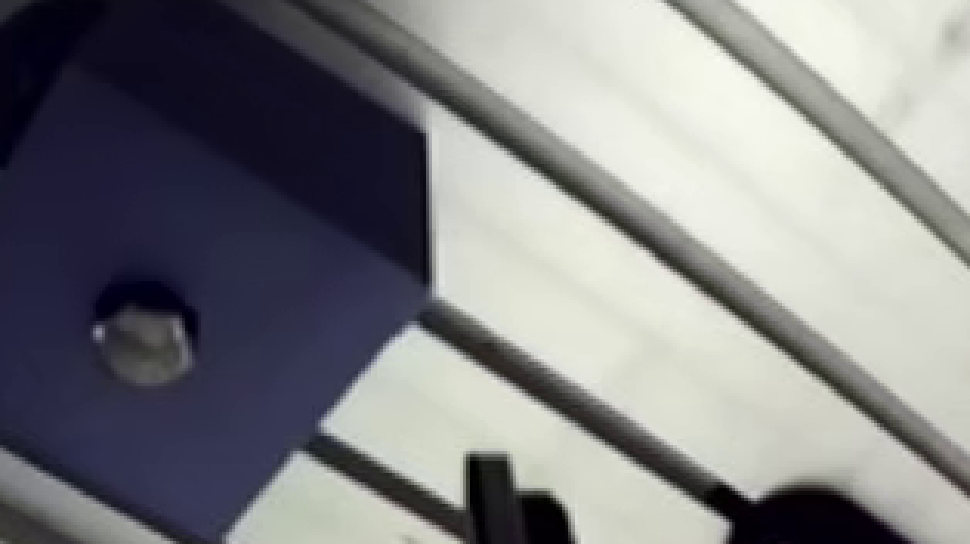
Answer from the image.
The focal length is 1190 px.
Query: open gripper how much for the blue-grey block at (217, 177)? A rough figure will do.
Result: 0.07 meters or so.
Query: Depth to the blue-grey block at (217, 177), please. A rough figure will do.
Result: Close to 0.20 meters.
